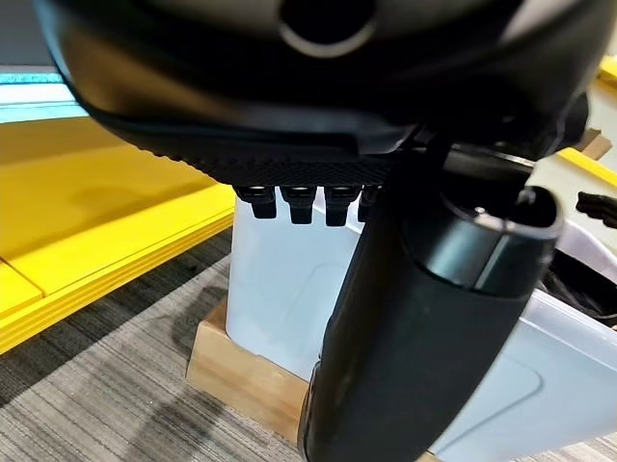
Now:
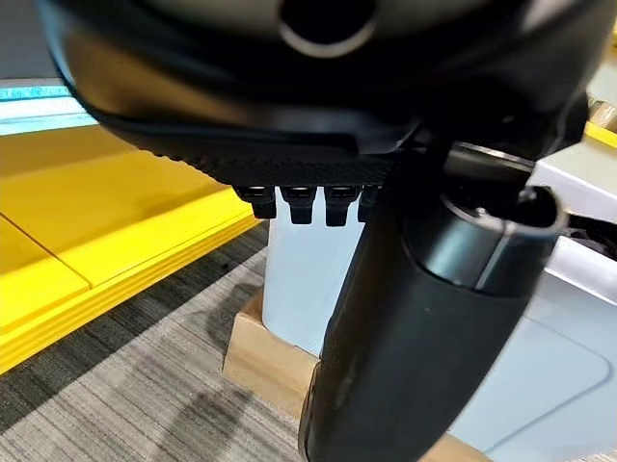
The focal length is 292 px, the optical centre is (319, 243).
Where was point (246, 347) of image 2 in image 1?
[209, 356]
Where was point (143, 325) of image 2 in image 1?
[102, 331]
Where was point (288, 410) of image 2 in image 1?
[252, 417]
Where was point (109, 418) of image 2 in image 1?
[64, 427]
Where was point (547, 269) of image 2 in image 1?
hidden
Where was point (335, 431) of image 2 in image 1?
on the gripper
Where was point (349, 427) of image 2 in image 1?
on the gripper
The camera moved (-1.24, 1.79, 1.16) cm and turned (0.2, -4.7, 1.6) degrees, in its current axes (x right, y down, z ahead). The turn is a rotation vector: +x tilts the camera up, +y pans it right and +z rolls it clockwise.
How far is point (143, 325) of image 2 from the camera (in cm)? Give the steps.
Same point in image 1: (102, 331)
Lens distortion: small
Without the rotation = (102, 331) rotated by (-0.2, 4.7, -1.6) degrees = (139, 333)
Disparity in y = 333 - 325 = 8 px, too small to triangulate
Estimated depth: about 58.9 cm
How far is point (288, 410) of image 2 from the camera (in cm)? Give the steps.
Same point in image 1: (252, 417)
Lens distortion: small
Without the rotation = (252, 417) rotated by (-0.2, 4.7, -1.6) degrees = (281, 417)
Disparity in x = 281 - 288 = -7 px, too small to triangulate
Estimated depth: about 52.9 cm
